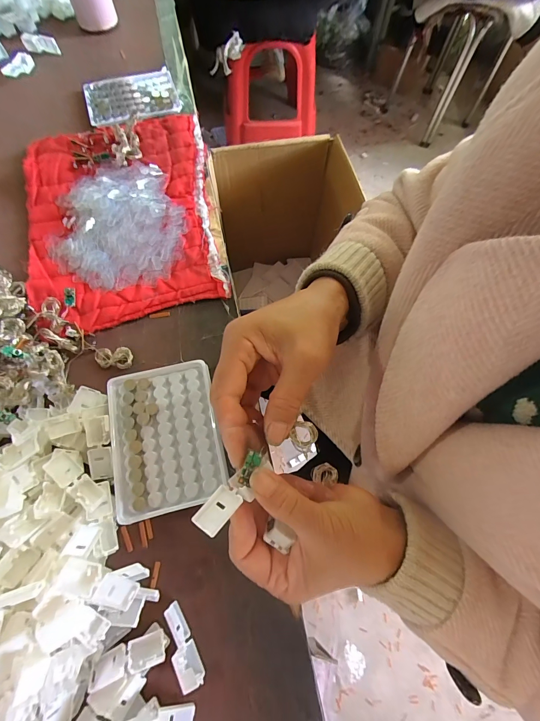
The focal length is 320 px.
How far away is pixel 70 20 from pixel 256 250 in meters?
0.657

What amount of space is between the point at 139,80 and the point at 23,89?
0.178m

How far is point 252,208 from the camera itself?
0.936 meters

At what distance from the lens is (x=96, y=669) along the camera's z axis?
24.1 centimetres

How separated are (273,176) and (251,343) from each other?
2.566ft

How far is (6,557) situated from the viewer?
23.3cm

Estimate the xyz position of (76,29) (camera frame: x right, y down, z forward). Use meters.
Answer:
(-0.334, -0.569, 0.554)

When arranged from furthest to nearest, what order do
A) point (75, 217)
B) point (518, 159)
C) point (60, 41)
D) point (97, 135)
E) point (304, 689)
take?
point (60, 41) > point (97, 135) > point (75, 217) > point (304, 689) > point (518, 159)

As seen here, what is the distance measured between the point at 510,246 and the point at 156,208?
37.6 centimetres

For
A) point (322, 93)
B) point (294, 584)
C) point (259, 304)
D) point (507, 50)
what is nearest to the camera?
point (294, 584)

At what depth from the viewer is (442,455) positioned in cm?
22.5

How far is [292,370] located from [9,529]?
236mm

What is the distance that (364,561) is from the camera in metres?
0.205

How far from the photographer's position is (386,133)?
60.47 inches

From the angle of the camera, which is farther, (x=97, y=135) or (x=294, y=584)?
(x=97, y=135)

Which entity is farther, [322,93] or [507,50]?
[322,93]

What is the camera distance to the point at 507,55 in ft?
4.256

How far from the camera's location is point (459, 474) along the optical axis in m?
0.210

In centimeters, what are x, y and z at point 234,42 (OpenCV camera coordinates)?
(-11.4, -102.4, 103.9)

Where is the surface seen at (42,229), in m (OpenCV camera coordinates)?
(-0.275, -0.158, 0.390)

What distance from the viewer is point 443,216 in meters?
0.199

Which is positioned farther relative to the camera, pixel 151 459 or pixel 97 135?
pixel 97 135

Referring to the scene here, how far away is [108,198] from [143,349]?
19.7cm
